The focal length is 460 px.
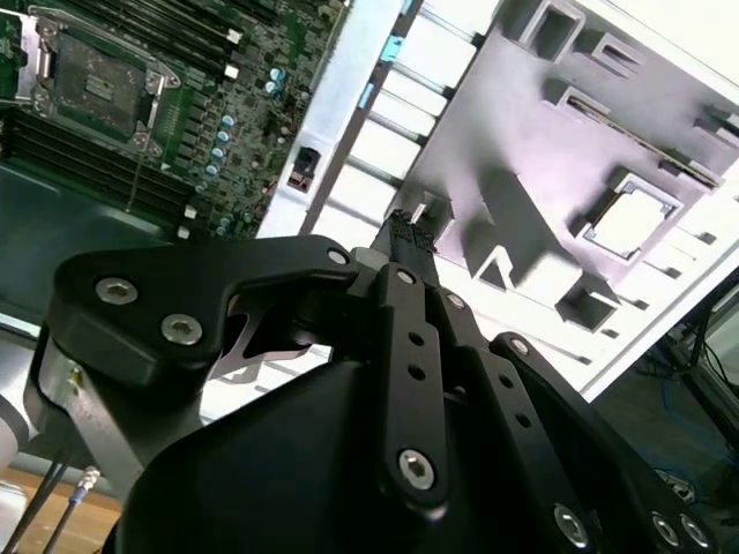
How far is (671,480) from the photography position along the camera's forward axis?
184.1cm

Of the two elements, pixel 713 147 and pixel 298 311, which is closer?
pixel 298 311

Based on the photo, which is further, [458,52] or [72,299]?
[458,52]

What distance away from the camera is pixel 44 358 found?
7.5 centimetres

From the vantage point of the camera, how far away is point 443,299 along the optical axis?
0.12 m

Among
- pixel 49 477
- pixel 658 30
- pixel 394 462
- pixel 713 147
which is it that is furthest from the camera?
pixel 49 477

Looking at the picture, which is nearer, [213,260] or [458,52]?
[213,260]

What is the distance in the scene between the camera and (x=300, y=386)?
7.8cm

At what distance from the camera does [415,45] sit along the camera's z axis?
0.32 metres

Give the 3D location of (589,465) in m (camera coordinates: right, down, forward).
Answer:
(0.045, 0.039, 0.092)

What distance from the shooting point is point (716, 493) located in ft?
6.23

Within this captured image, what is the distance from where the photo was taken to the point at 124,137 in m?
0.34

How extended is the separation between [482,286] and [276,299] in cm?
35.1

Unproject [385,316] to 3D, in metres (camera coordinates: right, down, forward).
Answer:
(0.004, 0.009, 0.097)

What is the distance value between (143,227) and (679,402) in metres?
1.88

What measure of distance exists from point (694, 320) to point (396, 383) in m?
1.56

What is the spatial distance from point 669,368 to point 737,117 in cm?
103.2

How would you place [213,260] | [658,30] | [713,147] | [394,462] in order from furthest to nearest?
[713,147], [658,30], [213,260], [394,462]

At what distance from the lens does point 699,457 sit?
5.883 feet

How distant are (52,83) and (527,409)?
0.38 meters

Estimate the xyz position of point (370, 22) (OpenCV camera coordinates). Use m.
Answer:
(0.001, -0.092, 0.166)

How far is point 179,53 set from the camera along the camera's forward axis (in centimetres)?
31.1

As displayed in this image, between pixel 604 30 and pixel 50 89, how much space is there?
15.30 inches
